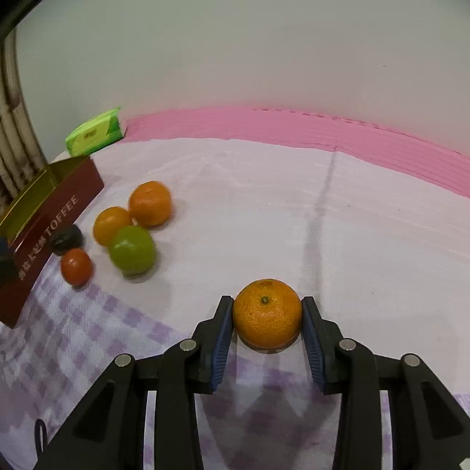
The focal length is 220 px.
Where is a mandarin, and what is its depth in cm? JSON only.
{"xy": [266, 313], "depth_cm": 10.1}
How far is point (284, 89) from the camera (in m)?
0.328
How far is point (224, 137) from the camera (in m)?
0.288
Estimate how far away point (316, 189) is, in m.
0.203
